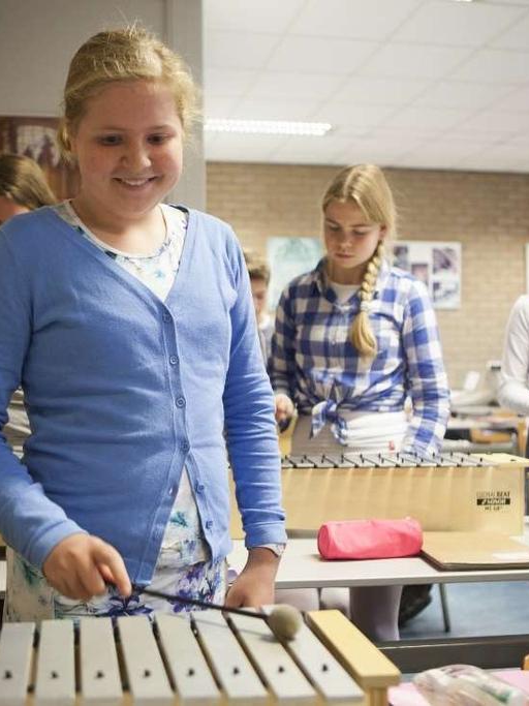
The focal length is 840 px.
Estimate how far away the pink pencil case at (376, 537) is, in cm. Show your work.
Edge pixels: (316, 541), (422, 537)
Physical span: about 28.9 cm
Span in the image = sqrt((422 - 316)^2 + (541 - 537)^2) = 106 px
Distance from the camera = focal length * physical span / span in the image = 840 * 28.9 / 106 = 229.0 cm
